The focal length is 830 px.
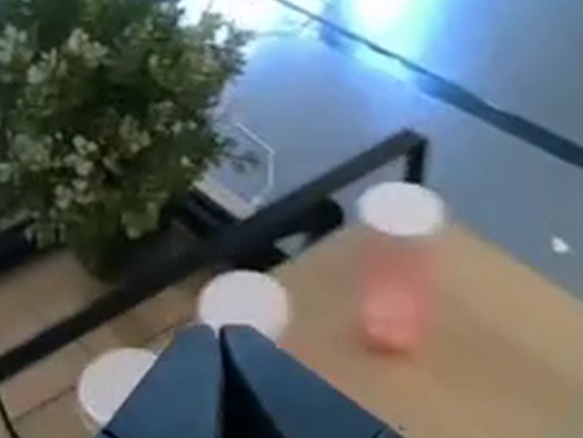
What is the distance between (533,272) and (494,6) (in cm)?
232.6

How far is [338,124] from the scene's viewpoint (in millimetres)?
2115

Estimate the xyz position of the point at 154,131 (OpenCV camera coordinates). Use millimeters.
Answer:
(-71, -45, 424)

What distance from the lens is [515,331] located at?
1.044 feet

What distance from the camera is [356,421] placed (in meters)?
0.078

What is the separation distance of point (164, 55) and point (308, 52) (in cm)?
199.1

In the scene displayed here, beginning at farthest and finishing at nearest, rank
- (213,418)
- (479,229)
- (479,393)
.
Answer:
(479,229) → (479,393) → (213,418)

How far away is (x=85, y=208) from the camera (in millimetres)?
414

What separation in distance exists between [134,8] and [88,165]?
0.085 metres

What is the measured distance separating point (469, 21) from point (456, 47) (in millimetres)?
149

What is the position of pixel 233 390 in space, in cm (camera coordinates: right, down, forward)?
(-0.6, 1.8, 8.7)

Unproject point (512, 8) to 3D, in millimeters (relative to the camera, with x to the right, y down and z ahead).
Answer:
(620, -603, 2509)

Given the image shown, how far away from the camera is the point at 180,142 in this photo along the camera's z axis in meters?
0.436

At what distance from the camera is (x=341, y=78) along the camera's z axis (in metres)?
2.277

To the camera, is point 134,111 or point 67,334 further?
point 134,111

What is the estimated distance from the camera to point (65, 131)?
408 mm

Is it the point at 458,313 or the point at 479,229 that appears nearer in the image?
the point at 458,313

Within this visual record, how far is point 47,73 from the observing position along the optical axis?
38.8 cm

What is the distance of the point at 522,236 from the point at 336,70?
746mm

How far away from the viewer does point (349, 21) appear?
2493mm

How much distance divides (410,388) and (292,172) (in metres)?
1.678

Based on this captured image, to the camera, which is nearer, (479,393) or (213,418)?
(213,418)

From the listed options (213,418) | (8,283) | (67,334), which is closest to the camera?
(213,418)
